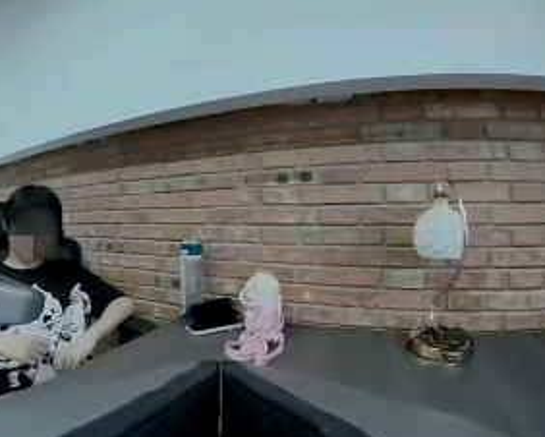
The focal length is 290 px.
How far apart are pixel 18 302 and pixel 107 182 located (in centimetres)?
108.9

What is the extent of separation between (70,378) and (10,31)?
208.9 centimetres

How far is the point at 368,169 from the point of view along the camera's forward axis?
0.83 meters

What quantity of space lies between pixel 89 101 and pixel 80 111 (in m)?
0.06

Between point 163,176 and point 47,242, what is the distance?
47.4 centimetres

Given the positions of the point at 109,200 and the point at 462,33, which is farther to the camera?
the point at 109,200

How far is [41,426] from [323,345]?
619 mm

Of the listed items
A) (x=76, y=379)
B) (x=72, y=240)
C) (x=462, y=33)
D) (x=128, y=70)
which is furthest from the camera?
(x=72, y=240)

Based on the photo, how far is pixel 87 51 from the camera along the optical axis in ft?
3.18

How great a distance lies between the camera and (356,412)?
1.388 feet

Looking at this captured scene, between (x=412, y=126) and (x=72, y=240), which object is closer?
(x=412, y=126)

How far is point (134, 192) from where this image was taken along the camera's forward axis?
41.05 inches

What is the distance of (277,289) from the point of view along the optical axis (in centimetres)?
76.0

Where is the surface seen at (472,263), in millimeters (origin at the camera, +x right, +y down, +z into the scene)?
(556, 123, 744)

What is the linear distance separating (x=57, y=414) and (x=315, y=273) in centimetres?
71.4

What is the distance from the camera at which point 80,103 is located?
0.97 metres

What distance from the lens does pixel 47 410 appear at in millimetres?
334

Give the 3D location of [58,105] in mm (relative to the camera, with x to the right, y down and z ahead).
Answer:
(-910, -500, 1010)

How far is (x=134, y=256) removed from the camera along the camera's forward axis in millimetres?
1036

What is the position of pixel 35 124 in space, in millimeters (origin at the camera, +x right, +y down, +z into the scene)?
(-1092, -448, 1059)

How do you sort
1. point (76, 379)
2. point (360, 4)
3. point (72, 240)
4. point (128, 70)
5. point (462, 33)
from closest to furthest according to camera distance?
point (76, 379)
point (462, 33)
point (360, 4)
point (128, 70)
point (72, 240)

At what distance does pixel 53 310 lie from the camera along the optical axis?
0.75 metres

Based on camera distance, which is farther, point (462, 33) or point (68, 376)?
point (462, 33)
